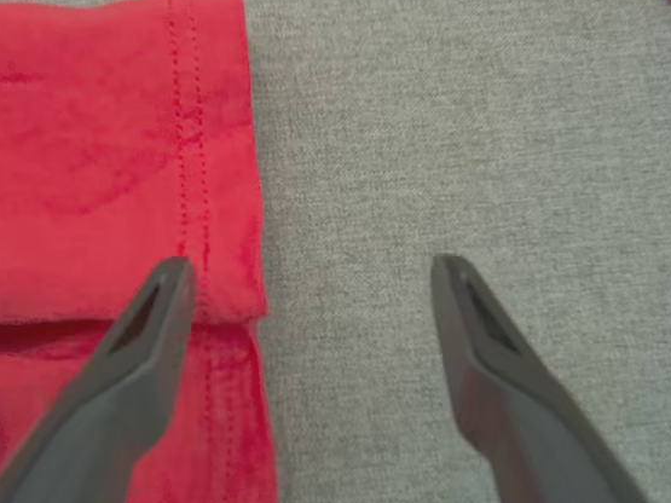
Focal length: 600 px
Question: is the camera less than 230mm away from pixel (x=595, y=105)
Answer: Yes.

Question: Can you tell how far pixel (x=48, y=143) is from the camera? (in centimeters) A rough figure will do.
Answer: 13cm.

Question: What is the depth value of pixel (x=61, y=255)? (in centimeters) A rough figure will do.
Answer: 12cm.

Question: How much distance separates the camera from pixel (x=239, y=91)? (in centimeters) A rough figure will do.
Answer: 13cm.

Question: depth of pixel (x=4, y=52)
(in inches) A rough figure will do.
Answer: 5in.

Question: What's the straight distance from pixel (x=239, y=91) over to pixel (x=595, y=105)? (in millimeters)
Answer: 95mm.

